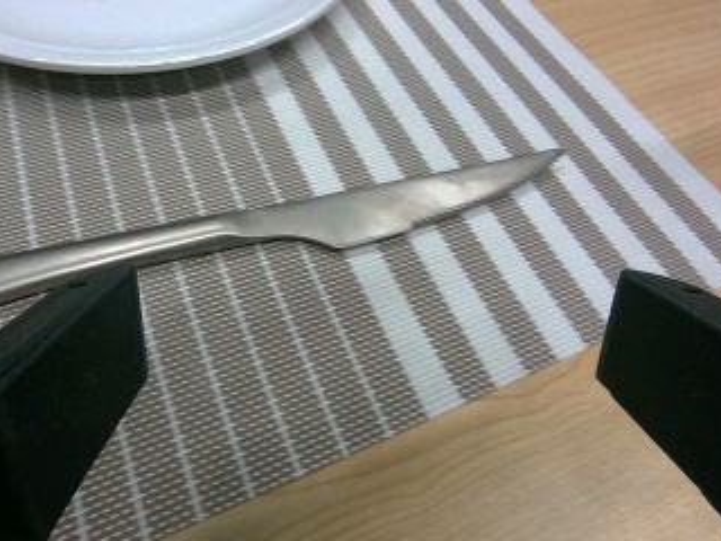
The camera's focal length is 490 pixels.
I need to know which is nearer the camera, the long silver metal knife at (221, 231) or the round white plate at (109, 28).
the long silver metal knife
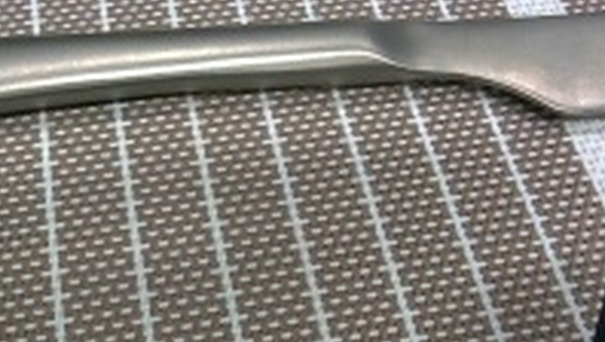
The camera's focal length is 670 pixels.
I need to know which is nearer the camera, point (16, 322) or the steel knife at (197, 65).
point (16, 322)
